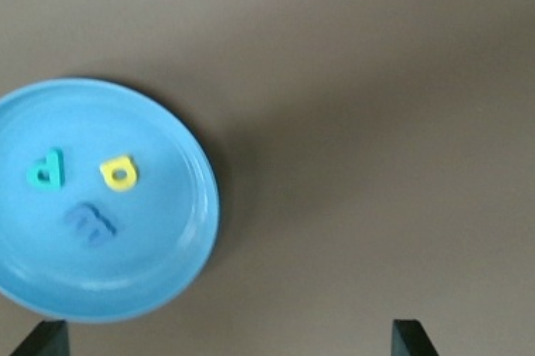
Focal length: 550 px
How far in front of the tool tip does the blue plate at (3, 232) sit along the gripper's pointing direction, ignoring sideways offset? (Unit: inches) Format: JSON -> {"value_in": 9.9}
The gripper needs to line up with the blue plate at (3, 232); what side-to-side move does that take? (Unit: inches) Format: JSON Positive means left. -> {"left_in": 7.6}
